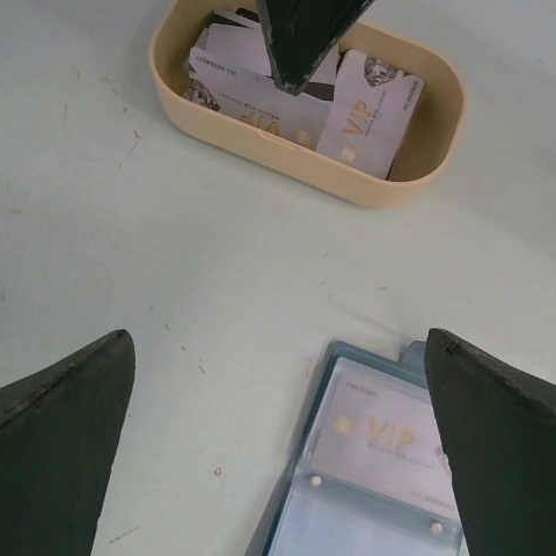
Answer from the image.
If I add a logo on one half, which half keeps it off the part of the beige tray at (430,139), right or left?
Left

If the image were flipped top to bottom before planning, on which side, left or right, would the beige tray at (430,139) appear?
Right

